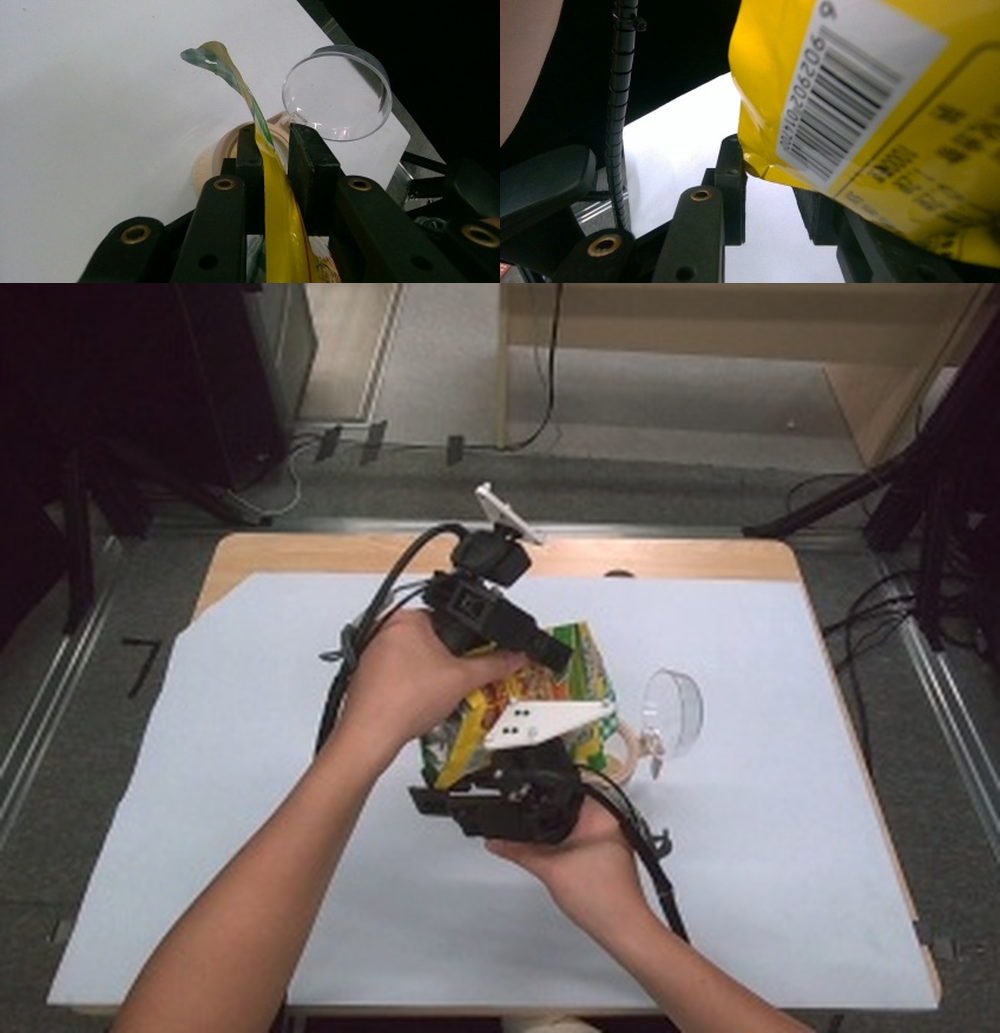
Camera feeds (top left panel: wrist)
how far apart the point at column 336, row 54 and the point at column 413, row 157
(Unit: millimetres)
Around 1412mm, point to point.
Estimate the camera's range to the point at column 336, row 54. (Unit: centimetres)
That's 17.2cm.
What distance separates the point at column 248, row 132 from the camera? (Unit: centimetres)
12.1cm, roughly.
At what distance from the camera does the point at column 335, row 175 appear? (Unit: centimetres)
7.9cm or so.
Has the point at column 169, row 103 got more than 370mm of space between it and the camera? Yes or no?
no
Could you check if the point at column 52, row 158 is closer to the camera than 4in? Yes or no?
no
